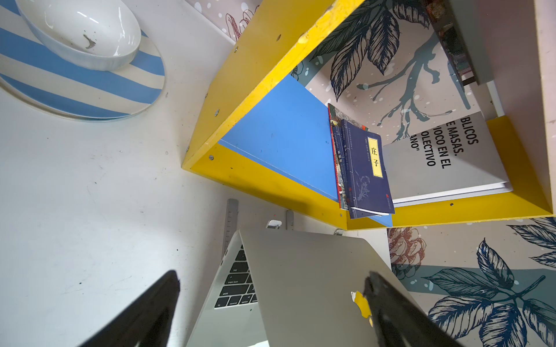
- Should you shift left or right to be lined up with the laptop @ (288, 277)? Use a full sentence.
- With the gripper as reference, the laptop @ (288, 277) sits to the right.
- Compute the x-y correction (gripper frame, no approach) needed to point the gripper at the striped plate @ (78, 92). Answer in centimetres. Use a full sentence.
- The alignment correction needed for the striped plate @ (78, 92) in the tool frame is 28.3 cm left and 5.5 cm up.
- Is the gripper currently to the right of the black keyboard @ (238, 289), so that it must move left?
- Yep
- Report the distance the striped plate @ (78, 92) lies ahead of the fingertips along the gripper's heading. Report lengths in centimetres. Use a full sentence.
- Only counting the approach direction, the striped plate @ (78, 92) is forward of the fingertip plane by 23.6 cm.
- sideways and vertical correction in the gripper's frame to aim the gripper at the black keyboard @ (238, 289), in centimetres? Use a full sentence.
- In gripper coordinates, pointing the fingers straight at the black keyboard @ (238, 289) calls for a shift of 5.1 cm left and 17.9 cm down.
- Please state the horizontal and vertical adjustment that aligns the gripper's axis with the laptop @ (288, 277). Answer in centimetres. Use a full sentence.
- In the gripper frame, pointing the fingers straight at the laptop @ (288, 277) calls for a shift of 1.6 cm right and 11.3 cm down.
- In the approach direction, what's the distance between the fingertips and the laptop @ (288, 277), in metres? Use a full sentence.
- Along the tool axis, the laptop @ (288, 277) sits beyond the tool tip by 0.082 m.
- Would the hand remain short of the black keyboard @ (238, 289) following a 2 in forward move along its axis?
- Yep
